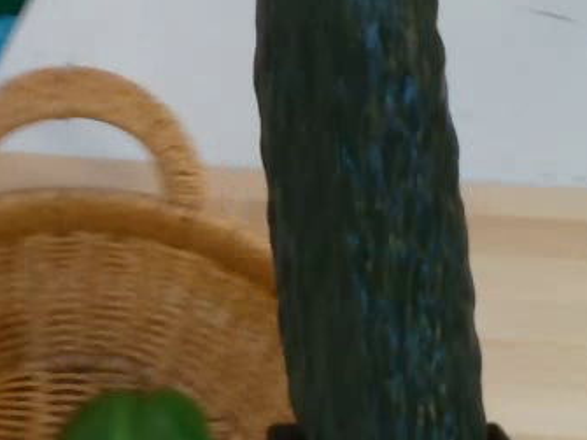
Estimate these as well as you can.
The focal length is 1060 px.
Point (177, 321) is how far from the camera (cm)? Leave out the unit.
45.3
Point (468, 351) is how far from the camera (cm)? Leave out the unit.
15.4
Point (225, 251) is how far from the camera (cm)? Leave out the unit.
43.5
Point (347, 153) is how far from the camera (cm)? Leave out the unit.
14.9
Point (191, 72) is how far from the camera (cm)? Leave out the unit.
56.9
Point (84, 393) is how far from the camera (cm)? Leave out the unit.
44.1
